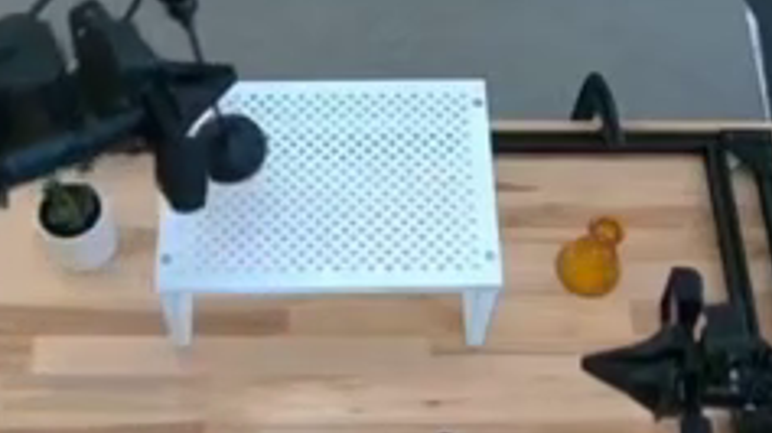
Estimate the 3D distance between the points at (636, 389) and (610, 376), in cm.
2.6
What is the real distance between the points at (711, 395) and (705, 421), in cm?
4.0
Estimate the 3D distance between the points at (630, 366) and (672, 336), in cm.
4.5
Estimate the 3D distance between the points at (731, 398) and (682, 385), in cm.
4.0
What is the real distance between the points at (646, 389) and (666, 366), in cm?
3.9
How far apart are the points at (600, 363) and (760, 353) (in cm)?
12.9
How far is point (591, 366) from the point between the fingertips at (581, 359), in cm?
1.1
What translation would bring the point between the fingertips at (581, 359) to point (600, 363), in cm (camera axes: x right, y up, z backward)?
1.4, -0.2, 1.1
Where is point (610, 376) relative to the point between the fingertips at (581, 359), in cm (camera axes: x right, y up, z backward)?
2.3, -1.3, 0.8
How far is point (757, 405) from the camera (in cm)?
86.6
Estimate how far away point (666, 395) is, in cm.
86.0
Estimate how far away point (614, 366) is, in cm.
88.9
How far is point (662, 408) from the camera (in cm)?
87.9
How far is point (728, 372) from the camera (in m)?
0.81
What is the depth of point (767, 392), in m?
0.86
